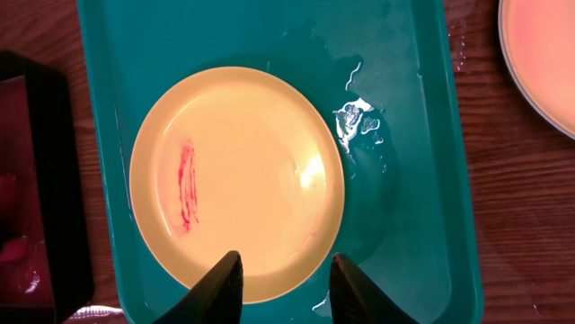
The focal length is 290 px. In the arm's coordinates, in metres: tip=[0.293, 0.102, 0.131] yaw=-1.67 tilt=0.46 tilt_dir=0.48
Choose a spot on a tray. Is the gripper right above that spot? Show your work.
Tray: pixel (358, 52)
Going straight down, the gripper lands at: (331, 198)
Error right in the picture: about 0.018 m
Error up in the picture: about 0.110 m
Picture right, in the arm's axes = (cos(yaw), sin(yaw)) = (cos(-1.67), sin(-1.67)) = (-0.099, -0.995)
Picture up, in the arm's axes = (-sin(yaw), cos(yaw)) = (0.995, -0.099)
Move = error right * picture right + error up * picture up = 0.018 * (-0.099, -0.995) + 0.110 * (0.995, -0.099) = (0.108, -0.029) m
Goal = tip + move = (0.293, 0.102) + (0.108, -0.029) = (0.401, 0.073) m
Length of the move = sqrt(0.108^2 + (-0.029)^2) = 0.112 m
Lined up (within 0.02 m)? 0.112 >= 0.02, so no
